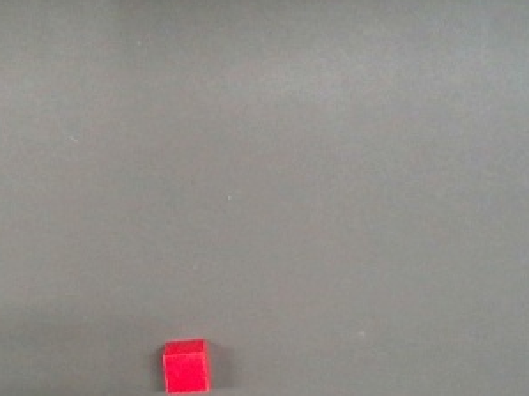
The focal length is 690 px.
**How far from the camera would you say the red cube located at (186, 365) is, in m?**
0.569 m.

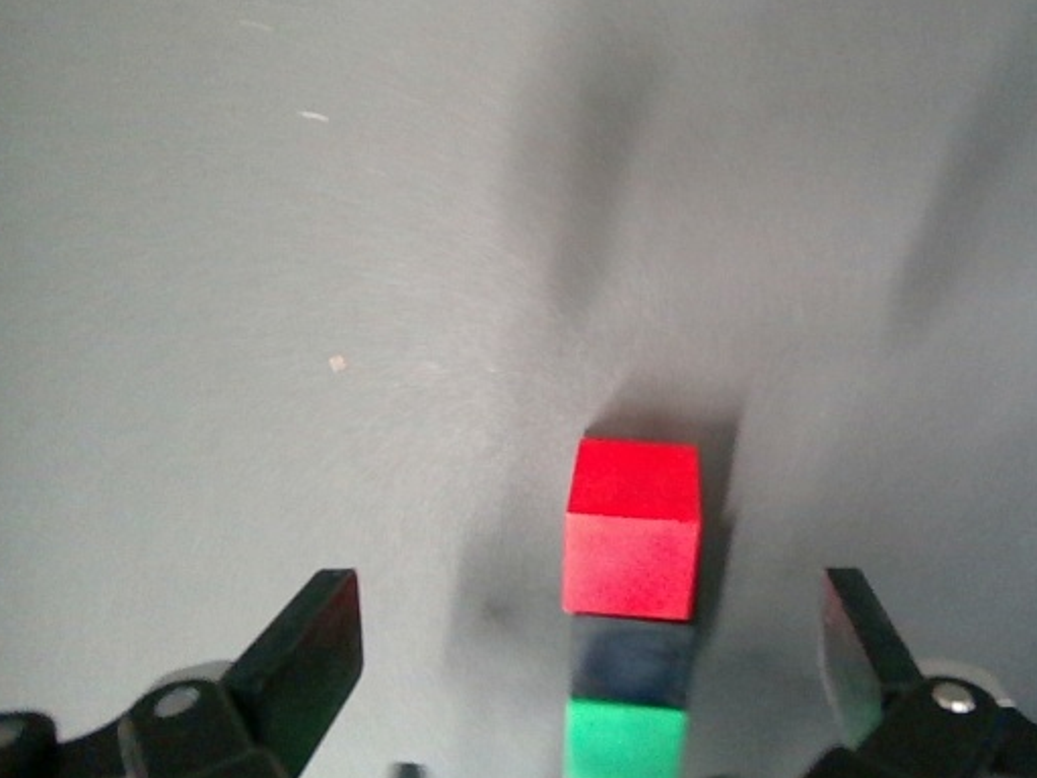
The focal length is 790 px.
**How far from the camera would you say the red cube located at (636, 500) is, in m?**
0.196 m.

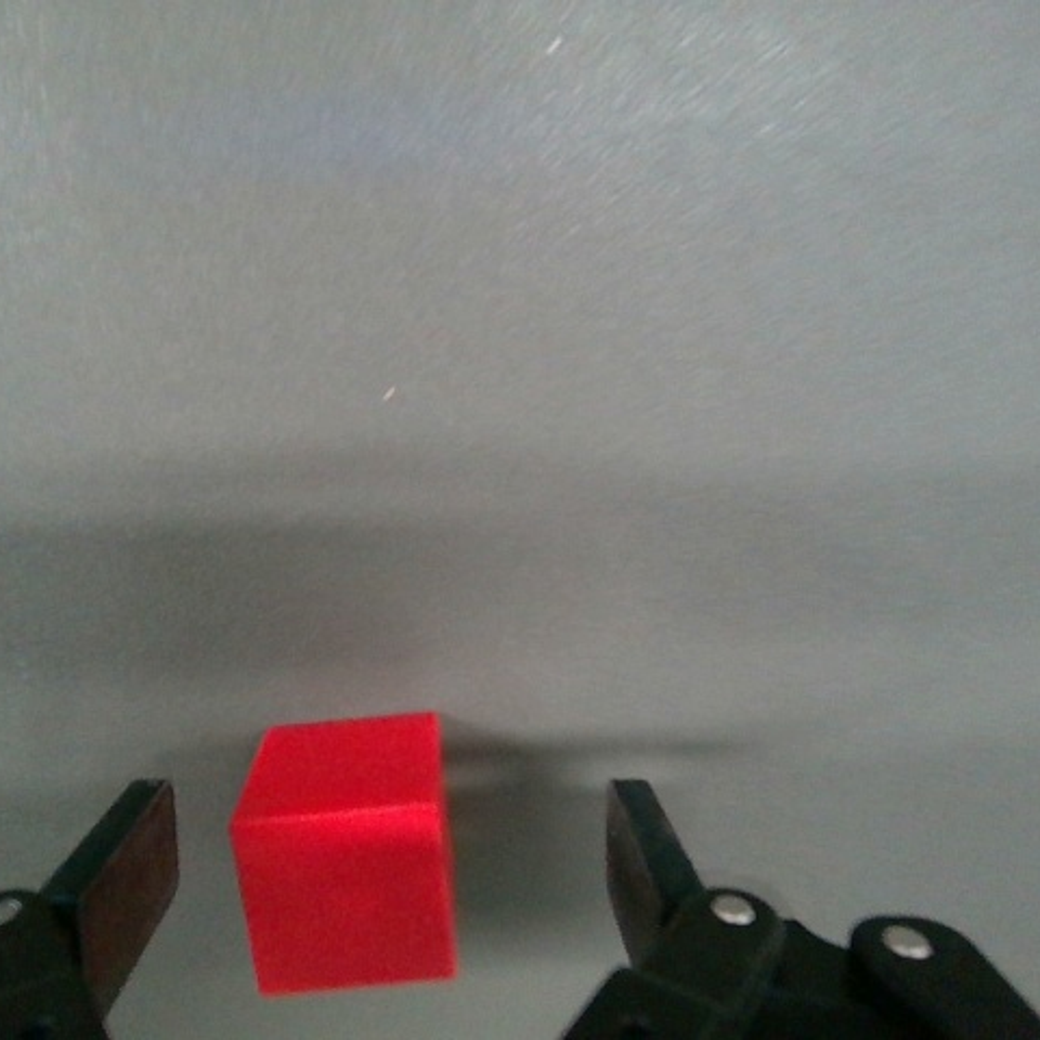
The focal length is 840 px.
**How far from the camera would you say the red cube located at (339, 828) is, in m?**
0.129 m.

